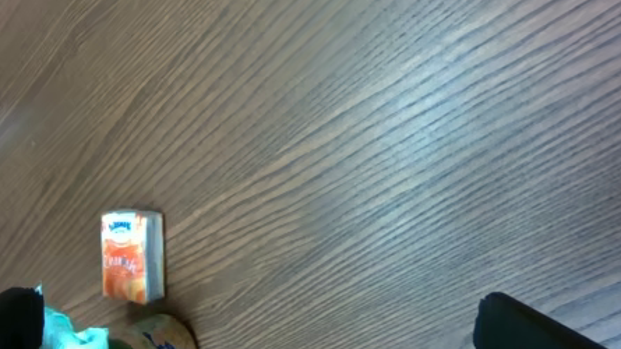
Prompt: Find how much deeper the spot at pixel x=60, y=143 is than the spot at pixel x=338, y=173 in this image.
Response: 4.4 inches.

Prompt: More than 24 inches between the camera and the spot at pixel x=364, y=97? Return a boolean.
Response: False

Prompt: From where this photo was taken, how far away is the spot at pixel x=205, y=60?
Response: 14.1 inches.

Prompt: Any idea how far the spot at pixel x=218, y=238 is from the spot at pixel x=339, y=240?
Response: 4.1 inches.

